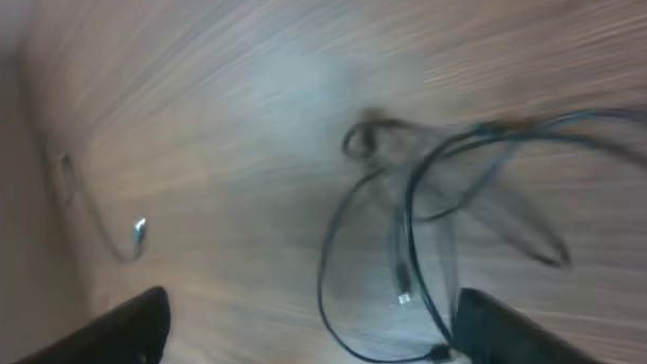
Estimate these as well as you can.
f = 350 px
From this vantage point, how far off is the surface at <519, 264>?

Approximately 216 millimeters

From where this photo was taken, how far away is the surface at <177, 163>?

Approximately 435 millimeters

I'd like to know how much farther the surface at <348, 93> is than the surface at <624, 209> from where the camera is.

Approximately 83 millimeters

Which of the surface at <372, 90> or the surface at <327, 332> is the shorter distance from the camera?

The surface at <372, 90>

distance camera the surface at <224, 180>

Approximately 382 millimeters

